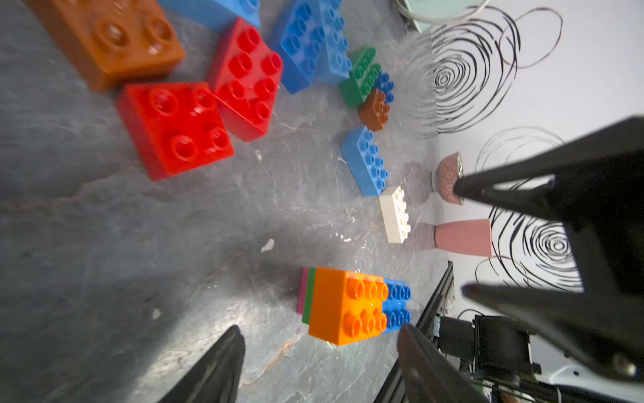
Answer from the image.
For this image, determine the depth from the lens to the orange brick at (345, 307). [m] The camera is 0.109 m from the orange brick at (345, 307).
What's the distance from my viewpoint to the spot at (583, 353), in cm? That's 10.3 cm.
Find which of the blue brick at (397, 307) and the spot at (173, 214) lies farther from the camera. The blue brick at (397, 307) is the more distant one.
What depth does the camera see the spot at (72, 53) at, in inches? About 3.0 in from the camera.
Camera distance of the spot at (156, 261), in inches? Depth: 3.8 in.
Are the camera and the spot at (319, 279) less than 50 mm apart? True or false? false
